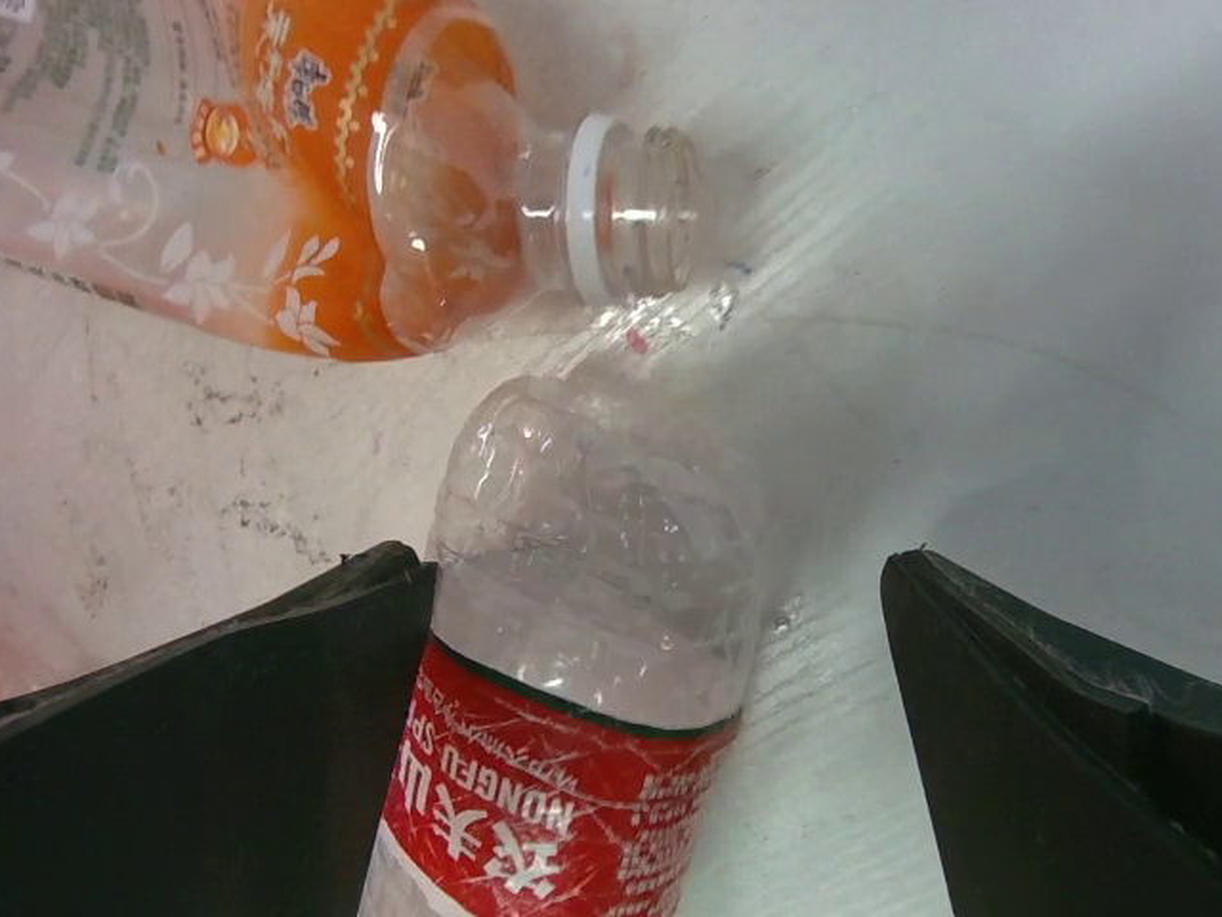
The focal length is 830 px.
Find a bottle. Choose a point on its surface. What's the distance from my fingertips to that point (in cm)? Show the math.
Where the fingertips would meet: pixel (655, 559), depth ~ 14.9 cm
Bottle: pixel (596, 535), depth ~ 14.3 cm
Ahead = object depth - fingertip depth = 14.3 - 14.9 = -0.6 cm
Right of the fingertips ~ -1.0 cm
Down from the fingertips ~ -0.5 cm
Distance = sqrt(ahead**2 + right**2 + down**2) = sqrt((-0.6)**2 + (-1.0)**2 + (-0.5)**2) = 1.3 cm
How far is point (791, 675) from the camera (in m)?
0.18
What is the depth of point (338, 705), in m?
0.11
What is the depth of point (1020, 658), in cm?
9.4
